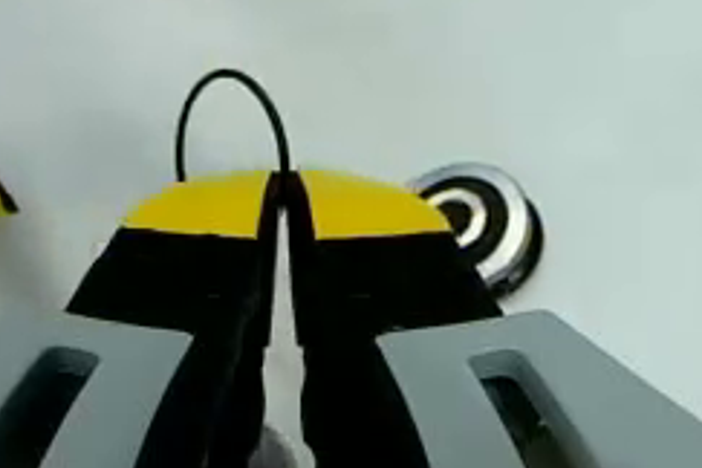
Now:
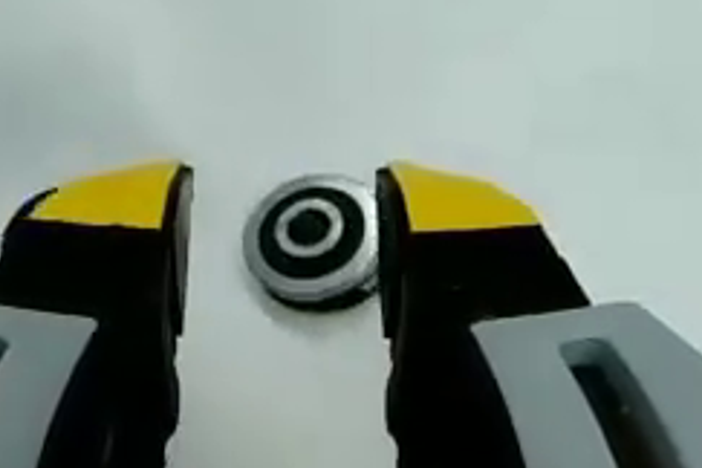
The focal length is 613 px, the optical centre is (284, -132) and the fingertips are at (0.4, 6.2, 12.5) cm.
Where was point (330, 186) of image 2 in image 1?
[467, 174]
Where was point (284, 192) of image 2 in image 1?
[420, 187]
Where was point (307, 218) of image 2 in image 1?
[449, 209]
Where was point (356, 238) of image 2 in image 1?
[501, 223]
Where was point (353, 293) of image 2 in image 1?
[500, 282]
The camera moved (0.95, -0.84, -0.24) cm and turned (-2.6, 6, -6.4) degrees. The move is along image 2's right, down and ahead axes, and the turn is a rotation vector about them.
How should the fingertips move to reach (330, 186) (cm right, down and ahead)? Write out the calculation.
Same point in image 1: (467, 174)
Lens distortion: too large to triangulate
Depth ≈ 16.1 cm
Right of the camera ≈ 1.4 cm
Down from the camera ≈ 9.3 cm
Offset = (right, down, depth) − fingertips = (1.4, 9.3, 16.1) − (0.4, 6.2, 12.5) = (1.0, 3.1, 3.6) cm
Between the fingers? no
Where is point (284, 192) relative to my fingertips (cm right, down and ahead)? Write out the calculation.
Same point in image 1: (420, 187)
Lens distortion: too large to triangulate
Depth ≈ 16.4 cm
Right of the camera ≈ 0.0 cm
Down from the camera ≈ 9.6 cm
Offset = (right, down, depth) − fingertips = (0.0, 9.6, 16.4) − (0.4, 6.2, 12.5) = (-0.4, 3.4, 3.9) cm
Between the fingers? no
